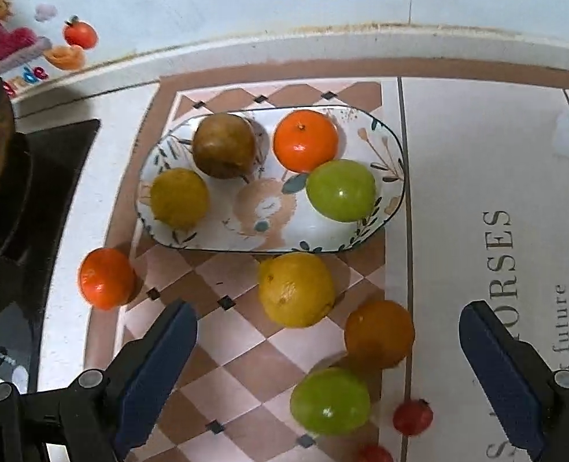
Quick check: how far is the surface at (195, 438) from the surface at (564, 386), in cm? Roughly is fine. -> ~32 cm
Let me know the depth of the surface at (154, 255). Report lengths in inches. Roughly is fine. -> 14 in from the camera.
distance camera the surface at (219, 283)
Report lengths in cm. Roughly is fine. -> I'd estimate 34 cm.
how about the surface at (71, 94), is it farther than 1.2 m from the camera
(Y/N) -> N
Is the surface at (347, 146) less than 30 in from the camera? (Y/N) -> Y
